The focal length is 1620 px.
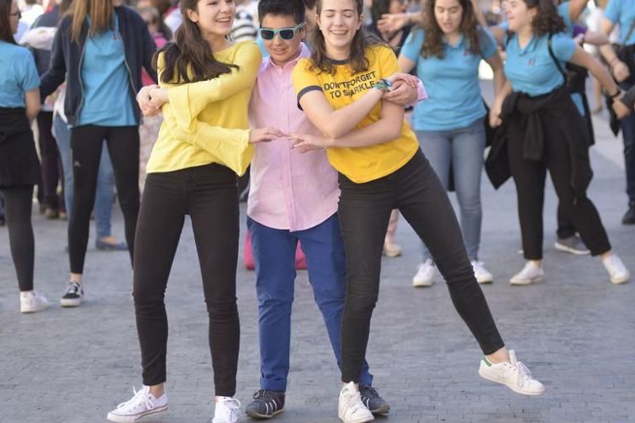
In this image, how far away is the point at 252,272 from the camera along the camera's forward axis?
10.4 metres

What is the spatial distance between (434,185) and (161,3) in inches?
313

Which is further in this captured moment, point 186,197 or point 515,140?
point 515,140

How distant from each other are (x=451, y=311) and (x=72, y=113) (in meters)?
2.44

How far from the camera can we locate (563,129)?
957cm

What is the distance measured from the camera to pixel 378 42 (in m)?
6.66

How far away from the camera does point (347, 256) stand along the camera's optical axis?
21.8 feet

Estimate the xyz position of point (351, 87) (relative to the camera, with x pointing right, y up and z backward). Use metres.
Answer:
(0.14, 0.50, -6.53)

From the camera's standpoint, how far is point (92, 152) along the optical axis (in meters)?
9.38

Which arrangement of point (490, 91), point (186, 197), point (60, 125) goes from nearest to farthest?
point (186, 197), point (60, 125), point (490, 91)

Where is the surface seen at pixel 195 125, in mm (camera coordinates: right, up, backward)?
(-492, 346, -6528)

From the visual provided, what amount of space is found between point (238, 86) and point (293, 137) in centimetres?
35

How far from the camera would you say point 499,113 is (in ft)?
31.9

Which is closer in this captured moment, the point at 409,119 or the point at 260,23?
the point at 260,23

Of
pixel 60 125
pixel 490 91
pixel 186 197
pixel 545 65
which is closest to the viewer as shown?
pixel 186 197

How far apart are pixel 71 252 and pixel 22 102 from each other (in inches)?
37.6

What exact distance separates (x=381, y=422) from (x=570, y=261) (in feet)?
13.6

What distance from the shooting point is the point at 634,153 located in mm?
12042

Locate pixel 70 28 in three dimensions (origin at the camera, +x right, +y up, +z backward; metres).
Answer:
(-1.42, 1.05, -9.30)

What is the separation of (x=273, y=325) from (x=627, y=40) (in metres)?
6.04

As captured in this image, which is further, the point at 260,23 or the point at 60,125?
the point at 60,125

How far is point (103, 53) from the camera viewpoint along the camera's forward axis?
9.27m

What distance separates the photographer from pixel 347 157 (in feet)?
21.6
